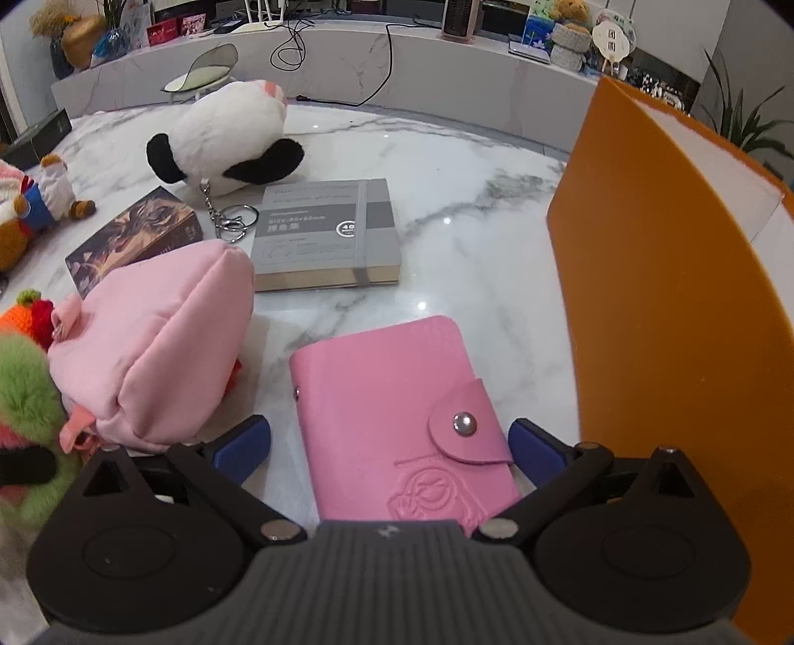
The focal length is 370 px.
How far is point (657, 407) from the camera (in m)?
0.105
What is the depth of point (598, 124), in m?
0.161
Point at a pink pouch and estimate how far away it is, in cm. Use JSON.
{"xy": [142, 356], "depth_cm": 9.6}
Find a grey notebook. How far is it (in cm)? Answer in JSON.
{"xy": [321, 233], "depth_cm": 19.6}
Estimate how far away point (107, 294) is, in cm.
12.8
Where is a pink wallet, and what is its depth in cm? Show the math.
Position in the image: (403, 437)
Edge pixels: (307, 456), (495, 415)
Size in the image = √((495 − 307)² + (456 − 415)²) = 192 px
Physical size ≈ 7.4 cm
Distance from the camera = focal length × physical size / size in the image = 370 × 7.4 / 192 = 14.3 cm
